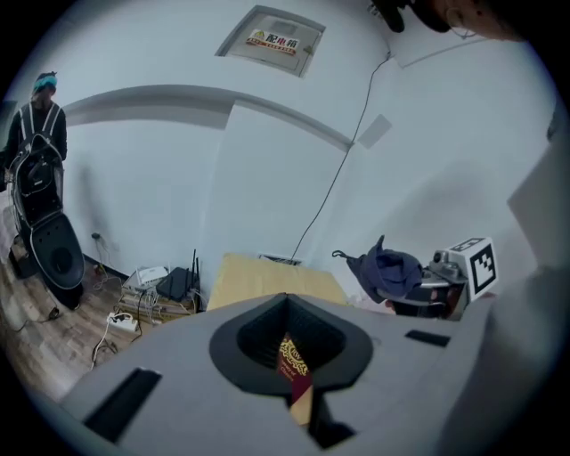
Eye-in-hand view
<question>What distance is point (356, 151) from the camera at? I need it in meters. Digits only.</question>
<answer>0.653</answer>
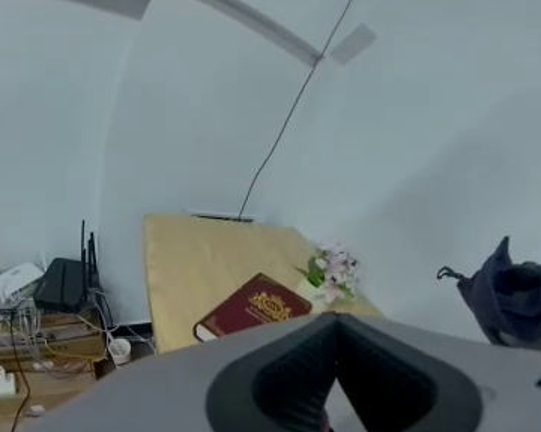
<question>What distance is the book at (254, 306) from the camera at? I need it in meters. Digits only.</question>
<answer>0.464</answer>
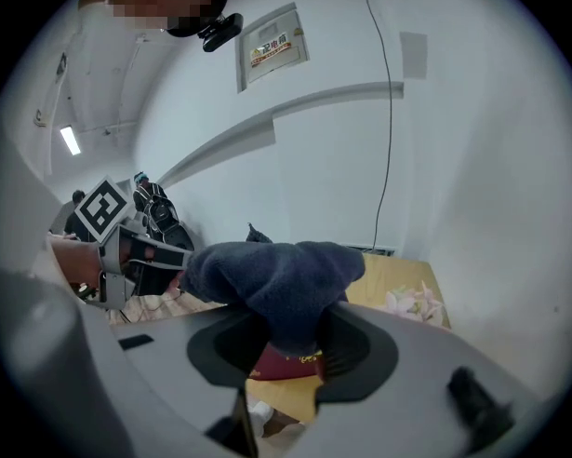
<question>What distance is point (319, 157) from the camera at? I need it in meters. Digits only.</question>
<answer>0.648</answer>
